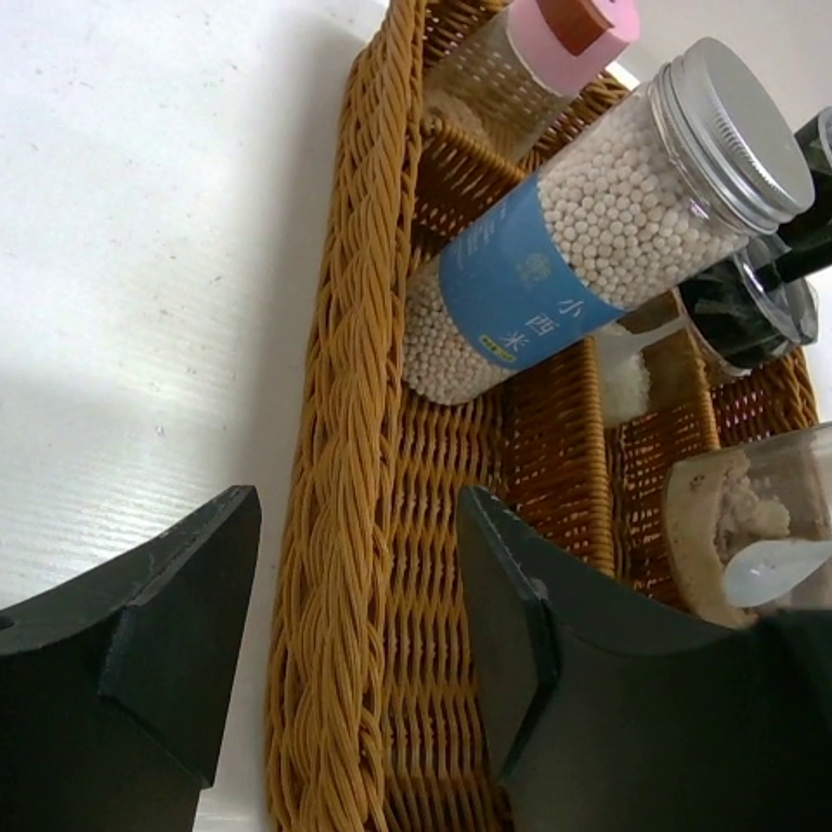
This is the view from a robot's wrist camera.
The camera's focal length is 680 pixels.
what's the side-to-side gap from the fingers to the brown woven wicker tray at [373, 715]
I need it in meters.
0.004 meters to the right
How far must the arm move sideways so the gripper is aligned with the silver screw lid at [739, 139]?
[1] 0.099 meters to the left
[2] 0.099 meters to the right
2
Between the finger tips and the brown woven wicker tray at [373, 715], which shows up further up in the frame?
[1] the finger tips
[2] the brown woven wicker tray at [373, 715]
1
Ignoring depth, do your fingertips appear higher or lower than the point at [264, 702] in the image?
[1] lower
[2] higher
2
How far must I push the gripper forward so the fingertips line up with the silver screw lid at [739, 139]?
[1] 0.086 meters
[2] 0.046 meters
1
